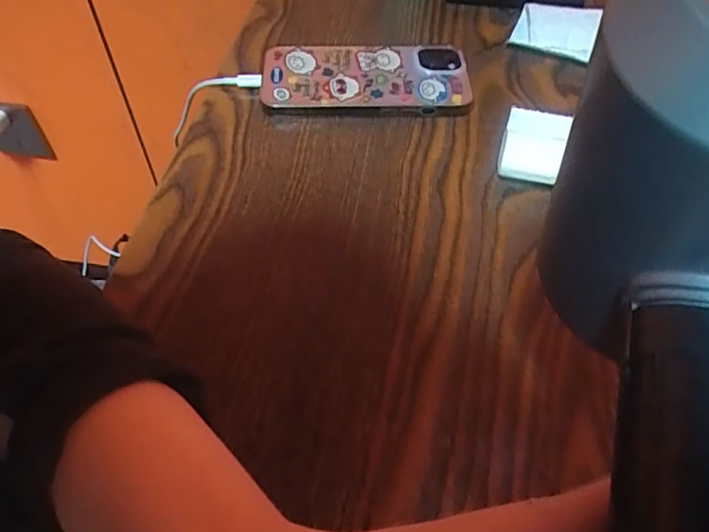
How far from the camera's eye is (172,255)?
294 millimetres

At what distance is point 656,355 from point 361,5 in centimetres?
39.6

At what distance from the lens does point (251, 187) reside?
1.062 ft

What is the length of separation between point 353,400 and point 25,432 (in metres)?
0.128

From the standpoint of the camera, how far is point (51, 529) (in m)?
0.201

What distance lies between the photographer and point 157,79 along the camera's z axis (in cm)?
97.4

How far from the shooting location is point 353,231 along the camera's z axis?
305 millimetres

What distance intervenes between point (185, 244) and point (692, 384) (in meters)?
0.251

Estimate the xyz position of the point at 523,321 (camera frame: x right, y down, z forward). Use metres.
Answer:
(0.085, 0.028, 0.270)

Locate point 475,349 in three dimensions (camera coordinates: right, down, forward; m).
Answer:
(0.059, 0.041, 0.263)

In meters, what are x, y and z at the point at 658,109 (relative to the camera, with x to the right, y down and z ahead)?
(0.063, -0.032, 0.111)

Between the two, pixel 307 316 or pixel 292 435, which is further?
pixel 307 316

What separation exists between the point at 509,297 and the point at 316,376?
0.351 ft

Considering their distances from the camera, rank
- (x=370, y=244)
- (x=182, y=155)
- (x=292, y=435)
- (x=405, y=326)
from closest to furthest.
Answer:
(x=292, y=435) < (x=405, y=326) < (x=370, y=244) < (x=182, y=155)

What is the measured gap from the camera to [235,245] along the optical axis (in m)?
0.304

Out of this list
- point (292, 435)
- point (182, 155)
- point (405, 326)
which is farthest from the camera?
point (182, 155)

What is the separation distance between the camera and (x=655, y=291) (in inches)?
4.63

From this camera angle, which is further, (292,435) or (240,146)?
(240,146)

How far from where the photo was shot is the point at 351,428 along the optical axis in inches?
9.46

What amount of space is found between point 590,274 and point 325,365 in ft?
0.450

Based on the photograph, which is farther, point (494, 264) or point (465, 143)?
point (465, 143)

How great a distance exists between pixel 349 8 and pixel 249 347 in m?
0.298

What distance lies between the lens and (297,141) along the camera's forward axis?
0.343 m
